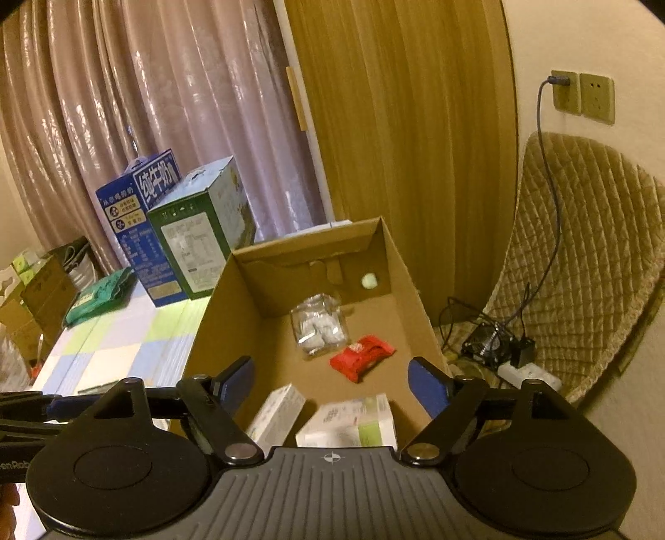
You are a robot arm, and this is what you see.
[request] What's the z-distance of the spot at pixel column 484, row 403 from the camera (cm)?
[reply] The depth is 8.0cm.
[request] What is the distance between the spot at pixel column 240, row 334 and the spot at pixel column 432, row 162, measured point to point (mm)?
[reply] approx 556mm
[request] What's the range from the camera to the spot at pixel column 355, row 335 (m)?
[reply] Around 0.422m.
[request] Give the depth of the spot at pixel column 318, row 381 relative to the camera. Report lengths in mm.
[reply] Estimated at 374mm.
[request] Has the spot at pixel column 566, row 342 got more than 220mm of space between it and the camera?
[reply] Yes
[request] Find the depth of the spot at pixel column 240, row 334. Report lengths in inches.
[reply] Roughly 15.3in.
